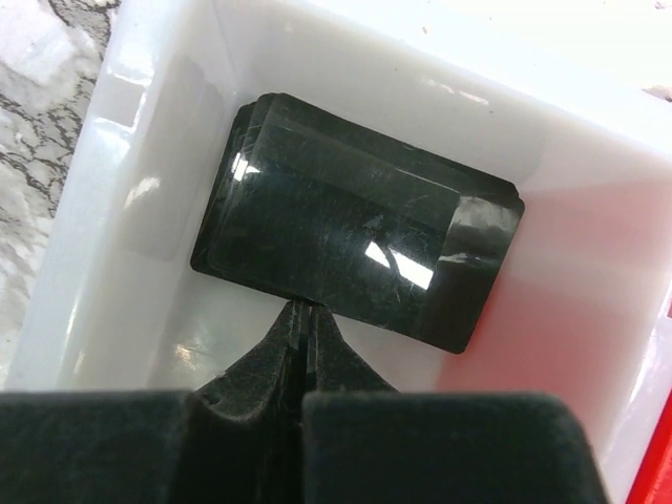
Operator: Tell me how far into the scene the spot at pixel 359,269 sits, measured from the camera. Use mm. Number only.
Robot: 144
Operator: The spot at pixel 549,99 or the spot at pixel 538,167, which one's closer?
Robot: spot at pixel 549,99
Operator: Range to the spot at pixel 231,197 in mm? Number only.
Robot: 138
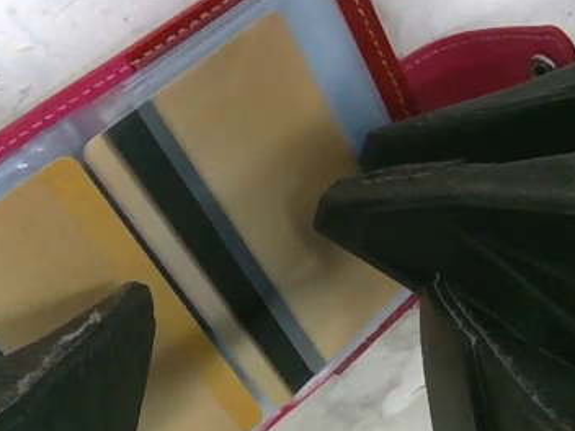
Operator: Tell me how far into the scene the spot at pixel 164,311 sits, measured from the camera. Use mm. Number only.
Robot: 163
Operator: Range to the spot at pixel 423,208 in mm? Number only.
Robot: 141
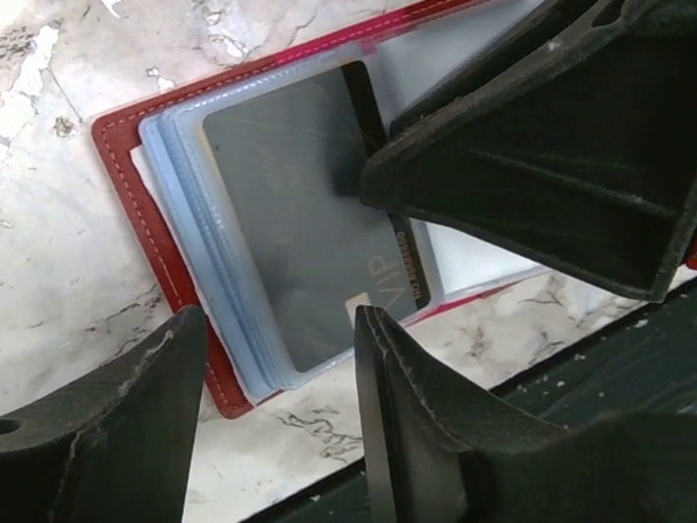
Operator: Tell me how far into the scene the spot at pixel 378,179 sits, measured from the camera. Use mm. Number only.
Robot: 163
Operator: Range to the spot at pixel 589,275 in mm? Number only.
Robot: 143
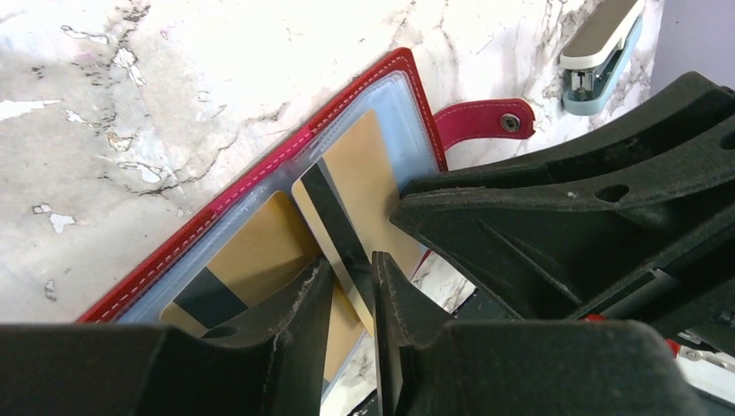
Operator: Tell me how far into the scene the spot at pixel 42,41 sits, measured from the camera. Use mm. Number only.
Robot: 84
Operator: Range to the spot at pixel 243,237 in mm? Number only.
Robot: 125
